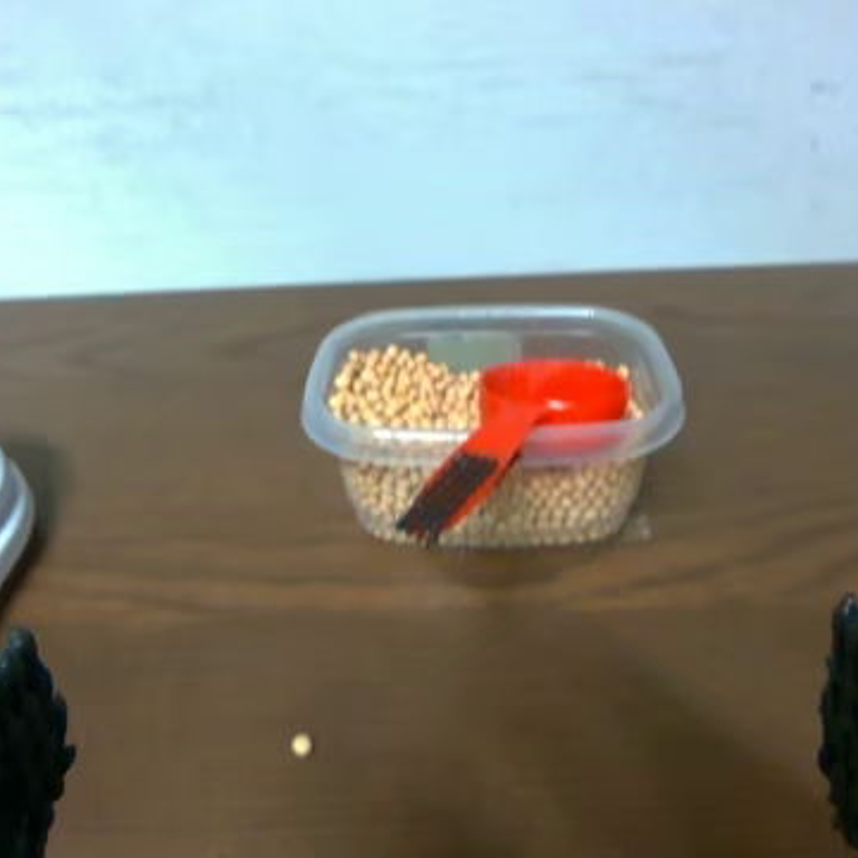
Question: Is the orange scoop @ <563, 380> still farther away than 16 inches along the line the tool tip is pointing?
Answer: no

Question: left or right to line up w/ the orange scoop @ <563, 380>?
Answer: right

